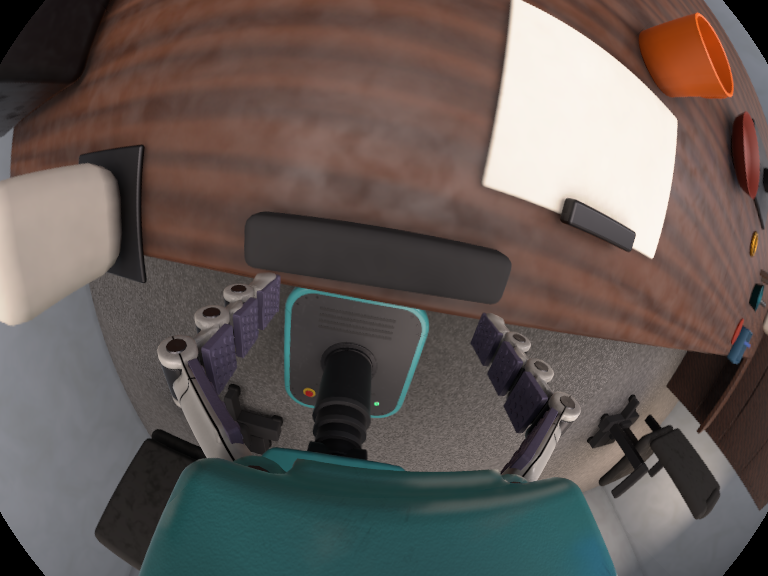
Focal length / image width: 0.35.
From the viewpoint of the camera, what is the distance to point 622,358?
1284mm

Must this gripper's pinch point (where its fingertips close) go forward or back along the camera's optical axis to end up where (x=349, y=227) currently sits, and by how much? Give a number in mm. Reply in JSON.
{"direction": "forward", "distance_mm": 42}

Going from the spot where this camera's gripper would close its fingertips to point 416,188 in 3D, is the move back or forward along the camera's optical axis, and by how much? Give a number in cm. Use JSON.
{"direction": "forward", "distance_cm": 5.8}

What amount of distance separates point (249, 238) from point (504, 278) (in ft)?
0.67

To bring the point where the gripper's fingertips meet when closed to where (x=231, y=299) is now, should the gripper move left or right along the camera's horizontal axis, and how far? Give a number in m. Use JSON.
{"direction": "left", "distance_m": 0.066}

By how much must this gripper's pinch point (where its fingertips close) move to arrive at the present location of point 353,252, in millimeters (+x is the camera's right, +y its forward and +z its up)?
(-21, 43, 39)

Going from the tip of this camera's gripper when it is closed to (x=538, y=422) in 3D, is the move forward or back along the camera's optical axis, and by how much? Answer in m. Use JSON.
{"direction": "back", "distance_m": 0.069}

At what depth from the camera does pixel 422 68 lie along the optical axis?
0.17m

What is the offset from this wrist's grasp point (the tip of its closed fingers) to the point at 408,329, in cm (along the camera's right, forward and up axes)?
(8.0, 69.5, -11.9)

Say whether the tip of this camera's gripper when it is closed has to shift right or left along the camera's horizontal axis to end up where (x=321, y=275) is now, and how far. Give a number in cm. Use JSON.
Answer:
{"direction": "left", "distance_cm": 4.6}

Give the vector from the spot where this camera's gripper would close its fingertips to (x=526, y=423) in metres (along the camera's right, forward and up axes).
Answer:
(0.060, -0.059, -0.043)

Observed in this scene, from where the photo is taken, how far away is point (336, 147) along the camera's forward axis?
7.58 inches

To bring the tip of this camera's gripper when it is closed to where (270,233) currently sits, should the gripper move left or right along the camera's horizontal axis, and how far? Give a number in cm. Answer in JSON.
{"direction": "left", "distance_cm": 8.3}

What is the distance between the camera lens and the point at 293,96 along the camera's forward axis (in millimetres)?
173

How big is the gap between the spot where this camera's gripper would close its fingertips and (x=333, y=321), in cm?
70.4

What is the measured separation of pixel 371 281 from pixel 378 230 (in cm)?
3.9

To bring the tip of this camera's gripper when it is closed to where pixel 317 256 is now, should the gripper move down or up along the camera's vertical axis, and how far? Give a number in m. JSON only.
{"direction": "up", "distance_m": 0.037}

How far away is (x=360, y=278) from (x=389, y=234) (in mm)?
39

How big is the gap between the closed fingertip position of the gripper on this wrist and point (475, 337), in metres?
0.06

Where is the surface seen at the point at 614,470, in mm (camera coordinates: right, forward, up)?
(1769, 1157, -1400)
